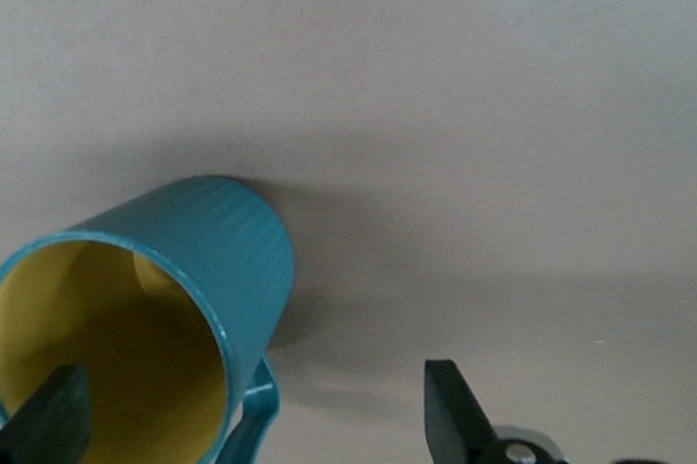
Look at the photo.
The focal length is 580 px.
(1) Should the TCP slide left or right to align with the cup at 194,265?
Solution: left
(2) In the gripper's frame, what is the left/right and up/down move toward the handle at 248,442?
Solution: left by 0.6 cm and down by 4.8 cm
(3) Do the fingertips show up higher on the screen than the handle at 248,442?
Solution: yes
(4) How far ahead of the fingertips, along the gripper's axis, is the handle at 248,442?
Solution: 4.2 cm
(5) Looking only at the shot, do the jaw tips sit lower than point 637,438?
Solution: no
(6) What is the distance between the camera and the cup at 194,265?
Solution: 15.9 cm
